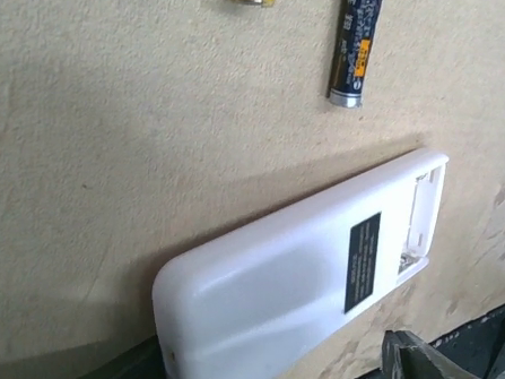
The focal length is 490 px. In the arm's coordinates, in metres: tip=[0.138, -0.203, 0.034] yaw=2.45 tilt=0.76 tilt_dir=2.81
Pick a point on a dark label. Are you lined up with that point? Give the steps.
Dark label: pixel (363, 240)
Spot straight below the gripper: (273, 330)
Gap right in the image ≈ 0.042 m
Gap up in the image ≈ 0.014 m
Image right, in the arm's axes = (cos(yaw), sin(yaw)) = (cos(2.45), sin(2.45)) = (-0.770, 0.638)
Image up, in the arm's axes = (-sin(yaw), cos(yaw)) = (-0.638, -0.770)
Move = gap right * image right + gap up * image up = 0.042 * (-0.770, 0.638) + 0.014 * (-0.638, -0.770) = (-0.041, 0.016) m
Goal = tip + move = (0.138, -0.203) + (-0.041, 0.016) = (0.097, -0.187) m
Length of the move = sqrt((-0.041)^2 + 0.016^2) = 0.044 m
Lined up (within 0.02 m)? 0.044 >= 0.02, so no
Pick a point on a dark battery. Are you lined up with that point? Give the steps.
Dark battery: pixel (363, 27)
Spot straight below the gripper: (273, 330)
Gap right in the image ≈ 0.042 m
Gap up in the image ≈ 0.081 m
Image right, in the arm's axes = (cos(yaw), sin(yaw)) = (cos(2.45), sin(2.45)) = (-0.770, 0.638)
Image up, in the arm's axes = (-sin(yaw), cos(yaw)) = (-0.638, -0.770)
Move = gap right * image right + gap up * image up = 0.042 * (-0.770, 0.638) + 0.081 * (-0.638, -0.770) = (-0.084, -0.036) m
Goal = tip + move = (0.138, -0.203) + (-0.084, -0.036) = (0.054, -0.239) m
Length of the move = sqrt((-0.084)^2 + (-0.036)^2) = 0.091 m
Lined up (within 0.02 m)? 0.091 >= 0.02, so no
